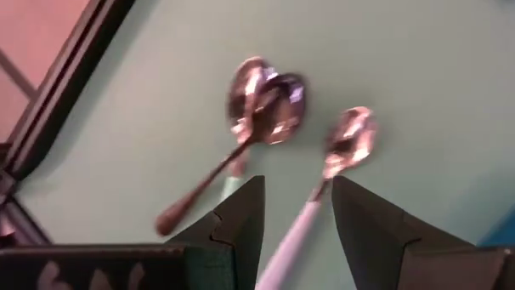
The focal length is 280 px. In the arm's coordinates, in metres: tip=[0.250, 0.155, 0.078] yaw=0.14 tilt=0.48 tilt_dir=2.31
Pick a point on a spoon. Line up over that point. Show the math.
Spoon: at (280, 85)
Going straight down, the gripper lands at: (325, 171)
Error right in the image ≈ -0.028 m
Error up in the image ≈ 0.060 m
Image right, in the arm's axes = (cos(yaw), sin(yaw)) = (cos(0.14), sin(0.14)) = (0.990, 0.140)
Image up, in the arm's axes = (-sin(yaw), cos(yaw)) = (-0.140, 0.990)
Move = error right * image right + error up * image up = -0.028 * (0.990, 0.140) + 0.060 * (-0.140, 0.990) = (-0.036, 0.055) m
New position = tip + move = (0.250, 0.155) + (-0.036, 0.055) = (0.214, 0.210) m
Distance to move = sqrt((-0.036)^2 + 0.055^2) = 0.066 m
Already lined up (within 0.02 m)? 0.066 >= 0.02, so no
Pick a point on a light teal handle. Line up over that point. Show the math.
Light teal handle: at (231, 182)
Going straight down, the gripper lands at: (325, 171)
Error right in the image ≈ -0.072 m
Error up in the image ≈ -0.010 m
Image right, in the arm's axes = (cos(yaw), sin(yaw)) = (cos(0.14), sin(0.14)) = (0.990, 0.140)
Image up, in the arm's axes = (-sin(yaw), cos(yaw)) = (-0.140, 0.990)
Move = error right * image right + error up * image up = -0.072 * (0.990, 0.140) + (-0.010) * (-0.140, 0.990) = (-0.070, -0.020) m
New position = tip + move = (0.250, 0.155) + (-0.070, -0.020) = (0.180, 0.135) m
Distance to move = sqrt((-0.070)^2 + (-0.020)^2) = 0.073 m
Already lined up (within 0.02 m)? 0.073 >= 0.02, so no
